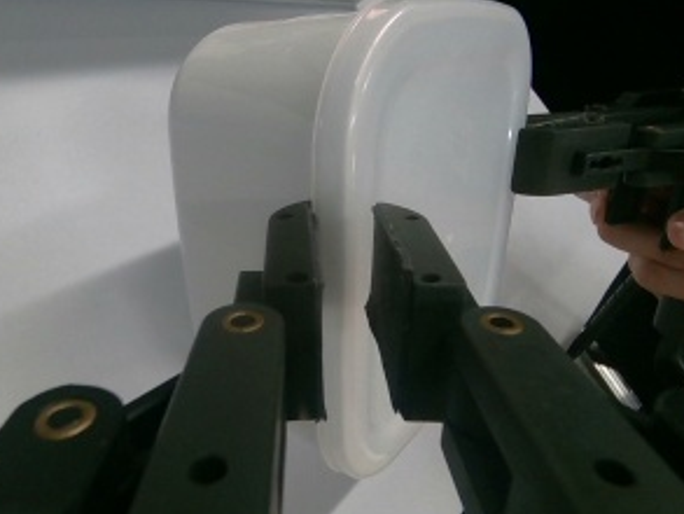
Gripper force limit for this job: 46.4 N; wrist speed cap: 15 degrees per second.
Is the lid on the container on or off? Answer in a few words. The lid is on.
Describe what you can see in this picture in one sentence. My black gripper fingers are on either side of the lid edge of a whitish translucent container on a white surface, while a hand and another black gripper are visible on the right.
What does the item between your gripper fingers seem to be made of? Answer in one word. Plastic
How far away from the viewer does the container @ x=423, y=120 sit? (Unit: cm) The depth is 15.5 cm.
how far apart the container @ x=423, y=120 and pixel x=372, y=459
(Unit: cm) Looks like 9.9 cm.
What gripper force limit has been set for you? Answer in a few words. 46.4 N
Give me the range from the camera to pixel x=500, y=321. (Unit: cm) 7.7 cm or so.
